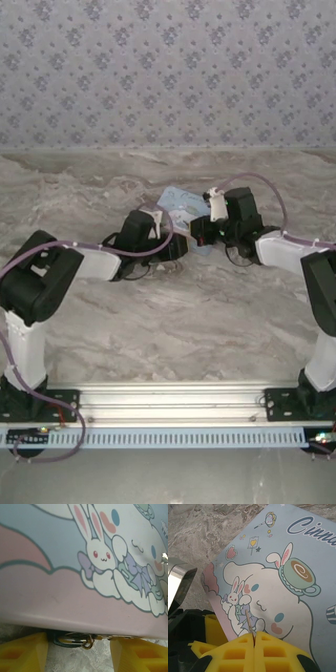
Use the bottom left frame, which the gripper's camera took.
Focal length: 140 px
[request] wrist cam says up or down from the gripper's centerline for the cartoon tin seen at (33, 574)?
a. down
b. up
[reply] b
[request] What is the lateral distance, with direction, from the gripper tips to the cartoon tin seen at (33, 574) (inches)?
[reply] 0.6 inches to the left
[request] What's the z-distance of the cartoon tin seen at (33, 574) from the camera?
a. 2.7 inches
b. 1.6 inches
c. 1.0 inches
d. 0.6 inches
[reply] b
